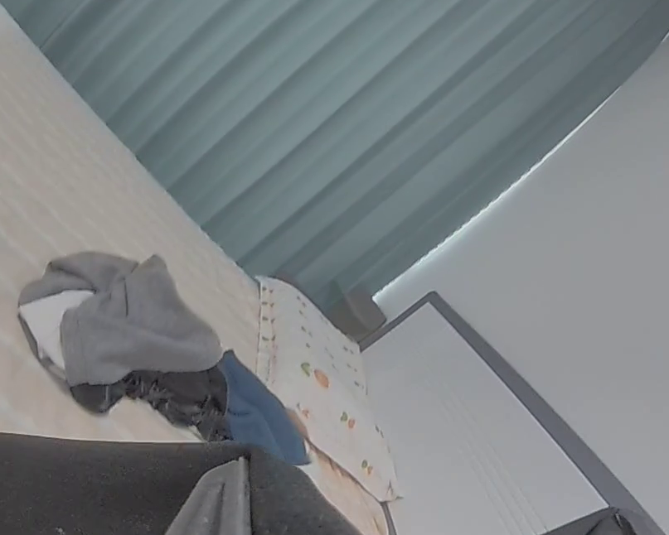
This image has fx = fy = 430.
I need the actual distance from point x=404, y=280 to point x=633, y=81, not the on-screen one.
1420 mm

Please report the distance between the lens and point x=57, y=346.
391 mm

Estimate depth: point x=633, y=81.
1718 mm

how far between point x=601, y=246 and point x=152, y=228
1232 mm

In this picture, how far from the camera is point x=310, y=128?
1610 mm

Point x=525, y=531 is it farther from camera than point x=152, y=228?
No

